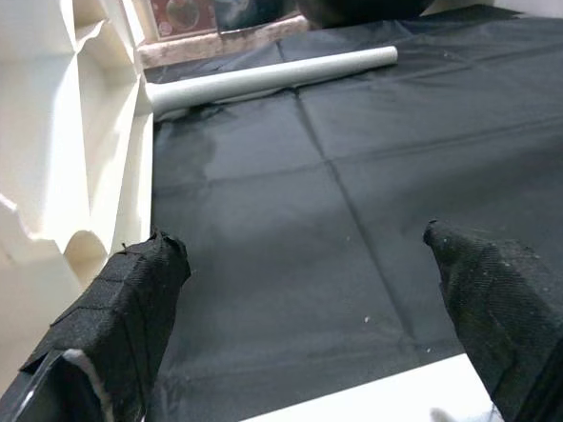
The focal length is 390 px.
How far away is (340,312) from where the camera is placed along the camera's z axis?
21.0 centimetres

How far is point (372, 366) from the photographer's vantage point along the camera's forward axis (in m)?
0.18

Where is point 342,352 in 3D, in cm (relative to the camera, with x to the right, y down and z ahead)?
(3.0, 7.0, 18.9)

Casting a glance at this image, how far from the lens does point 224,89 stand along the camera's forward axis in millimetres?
525

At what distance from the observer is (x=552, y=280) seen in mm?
68

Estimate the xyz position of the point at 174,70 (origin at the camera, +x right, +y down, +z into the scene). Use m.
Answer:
(-0.213, -0.281, 0.759)

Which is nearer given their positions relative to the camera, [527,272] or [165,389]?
[527,272]

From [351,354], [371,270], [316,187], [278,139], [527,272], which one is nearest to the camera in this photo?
[527,272]

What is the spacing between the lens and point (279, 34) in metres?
1.07

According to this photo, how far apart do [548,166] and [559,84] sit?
182 millimetres

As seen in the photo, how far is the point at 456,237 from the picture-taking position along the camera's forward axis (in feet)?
0.30

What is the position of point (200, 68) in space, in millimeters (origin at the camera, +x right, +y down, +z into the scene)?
(-154, -270, 722)

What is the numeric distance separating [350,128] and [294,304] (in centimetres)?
24.4

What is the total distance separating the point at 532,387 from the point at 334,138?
34.2 centimetres

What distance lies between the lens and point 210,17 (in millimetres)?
1064

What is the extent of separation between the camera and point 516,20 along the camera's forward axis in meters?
0.62

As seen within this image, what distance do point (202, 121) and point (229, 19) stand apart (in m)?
0.70

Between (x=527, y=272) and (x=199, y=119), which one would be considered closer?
(x=527, y=272)

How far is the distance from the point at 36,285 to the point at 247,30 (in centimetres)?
107.3

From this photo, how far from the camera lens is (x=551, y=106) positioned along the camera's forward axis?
373 millimetres

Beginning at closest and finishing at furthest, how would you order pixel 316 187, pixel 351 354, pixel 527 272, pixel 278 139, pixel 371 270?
pixel 527 272 < pixel 351 354 < pixel 371 270 < pixel 316 187 < pixel 278 139

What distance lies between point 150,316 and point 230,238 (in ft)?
0.67

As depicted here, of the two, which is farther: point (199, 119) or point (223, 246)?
point (199, 119)
